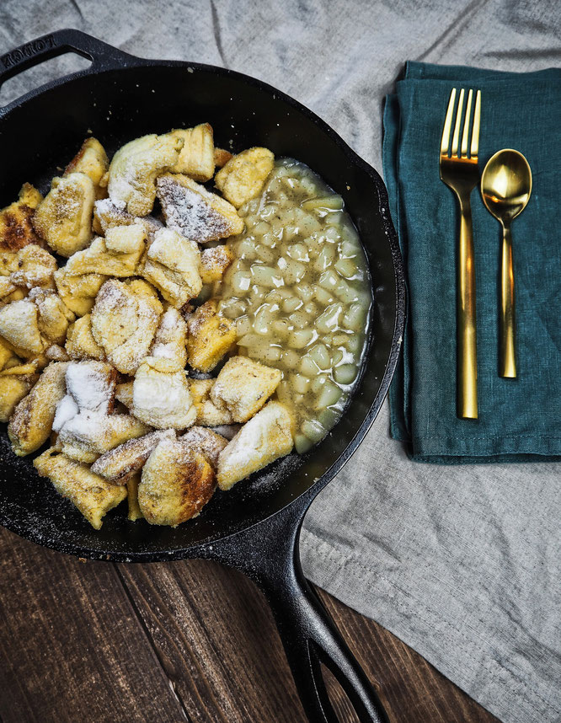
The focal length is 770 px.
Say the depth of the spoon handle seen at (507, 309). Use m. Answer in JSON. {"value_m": 0.477}
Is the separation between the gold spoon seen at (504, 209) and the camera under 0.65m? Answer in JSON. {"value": true}
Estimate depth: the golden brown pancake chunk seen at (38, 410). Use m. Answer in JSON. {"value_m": 0.444}
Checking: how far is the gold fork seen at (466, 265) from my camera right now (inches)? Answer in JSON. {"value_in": 18.9}
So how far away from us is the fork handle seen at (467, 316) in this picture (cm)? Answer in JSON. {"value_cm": 47.3}
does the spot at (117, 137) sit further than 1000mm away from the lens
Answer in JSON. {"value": false}
